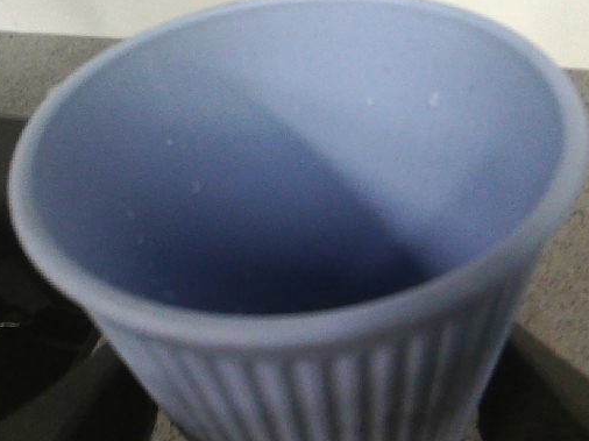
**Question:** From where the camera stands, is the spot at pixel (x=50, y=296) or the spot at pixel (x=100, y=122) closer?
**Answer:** The spot at pixel (x=100, y=122)

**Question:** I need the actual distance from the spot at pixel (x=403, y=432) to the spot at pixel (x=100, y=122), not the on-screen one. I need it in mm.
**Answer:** Around 71 mm

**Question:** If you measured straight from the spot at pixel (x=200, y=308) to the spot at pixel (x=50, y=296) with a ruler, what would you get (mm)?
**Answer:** Around 172 mm

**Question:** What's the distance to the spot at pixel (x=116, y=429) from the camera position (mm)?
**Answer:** Around 94 mm

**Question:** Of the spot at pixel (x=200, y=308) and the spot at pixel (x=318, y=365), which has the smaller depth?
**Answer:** The spot at pixel (x=318, y=365)

